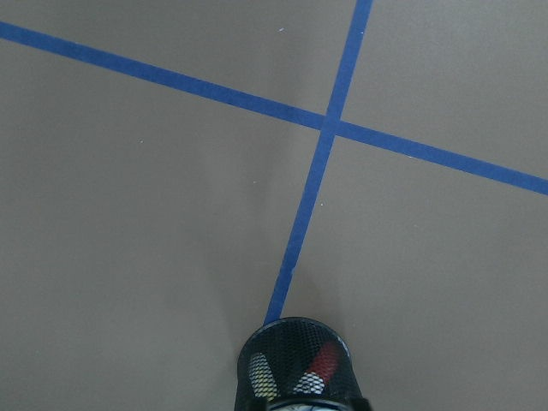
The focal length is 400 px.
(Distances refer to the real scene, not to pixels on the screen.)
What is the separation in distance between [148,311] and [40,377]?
95mm

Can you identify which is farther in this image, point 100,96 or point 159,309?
point 159,309

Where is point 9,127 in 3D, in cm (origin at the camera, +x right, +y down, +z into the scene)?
(-17.4, -5.1, 25.9)

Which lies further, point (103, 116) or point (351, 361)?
point (351, 361)

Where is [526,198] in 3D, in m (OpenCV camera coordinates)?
(0.173, -0.004, 0.271)

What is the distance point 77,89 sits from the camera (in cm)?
25.6

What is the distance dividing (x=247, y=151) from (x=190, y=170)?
40mm

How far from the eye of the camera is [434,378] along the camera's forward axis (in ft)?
0.952

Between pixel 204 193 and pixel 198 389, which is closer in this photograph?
pixel 204 193

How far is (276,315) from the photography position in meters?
0.281

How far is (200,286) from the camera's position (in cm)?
27.7

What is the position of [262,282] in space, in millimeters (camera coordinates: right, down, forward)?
(-8, 55, 277)

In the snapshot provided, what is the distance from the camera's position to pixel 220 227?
0.271 m

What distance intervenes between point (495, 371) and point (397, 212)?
5.61 inches

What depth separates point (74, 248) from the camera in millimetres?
272

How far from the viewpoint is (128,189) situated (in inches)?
10.47

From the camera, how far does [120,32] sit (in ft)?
0.824

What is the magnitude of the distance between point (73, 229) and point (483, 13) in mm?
305

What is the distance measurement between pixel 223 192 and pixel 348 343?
141mm

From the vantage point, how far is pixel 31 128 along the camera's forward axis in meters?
0.259

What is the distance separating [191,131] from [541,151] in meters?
0.235
